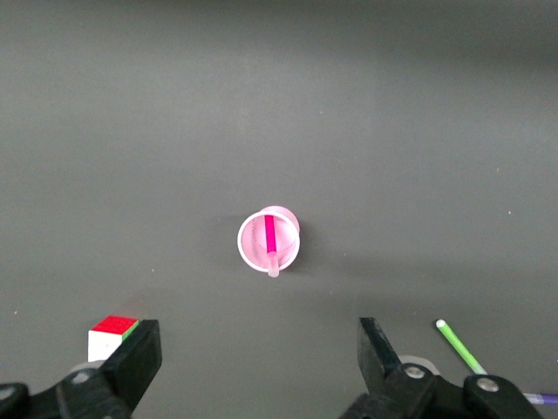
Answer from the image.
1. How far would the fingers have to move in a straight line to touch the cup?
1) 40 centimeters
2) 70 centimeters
1) 40 centimeters
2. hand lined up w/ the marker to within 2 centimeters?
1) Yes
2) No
1) Yes
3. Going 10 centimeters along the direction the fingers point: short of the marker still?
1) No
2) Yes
2) Yes
